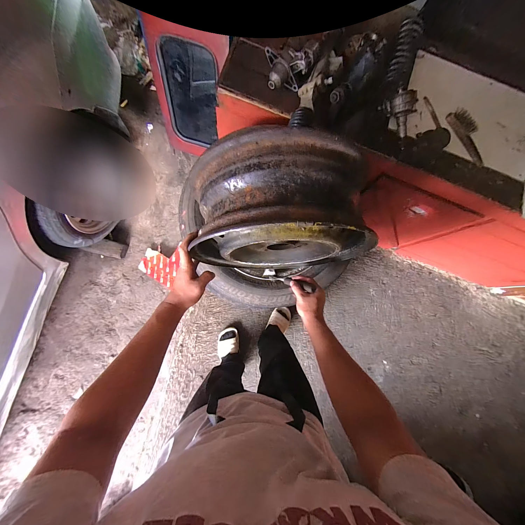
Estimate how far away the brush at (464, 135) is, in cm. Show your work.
Edge pixels: (449, 112), (483, 165)
Physical span across the line of sight ≈ 21.1 cm
Apparent span = √((483 - 449)² + (165 - 112)²) = 63 px
Focal length ≈ 230 px
Distance from the camera = focal length × physical span / apparent span = 230 × 21.1 / 63 = 77.0 cm
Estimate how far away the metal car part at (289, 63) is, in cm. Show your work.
Edge pixels: (264, 49), (319, 49)
Physical span across the line of sight ≈ 17.0 cm
Apparent span = 319 - 264 = 55 px
Distance from the camera = focal length × physical span / apparent span = 230 × 17.0 / 55 = 71.1 cm
